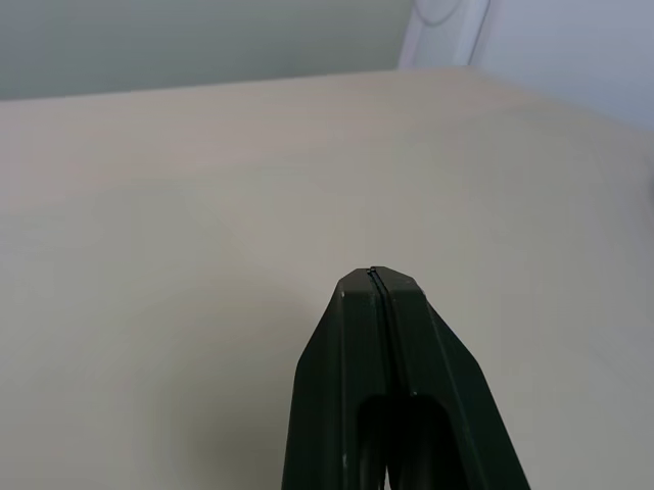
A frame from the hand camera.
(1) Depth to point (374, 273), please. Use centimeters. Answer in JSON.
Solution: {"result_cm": 8.5}
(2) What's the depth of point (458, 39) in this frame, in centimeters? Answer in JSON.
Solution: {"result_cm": 79.4}
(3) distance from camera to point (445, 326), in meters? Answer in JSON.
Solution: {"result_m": 0.071}
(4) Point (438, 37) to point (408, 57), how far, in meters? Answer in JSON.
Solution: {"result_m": 0.073}
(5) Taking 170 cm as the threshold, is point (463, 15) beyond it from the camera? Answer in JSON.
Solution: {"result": false}
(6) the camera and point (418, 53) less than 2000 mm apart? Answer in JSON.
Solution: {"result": true}
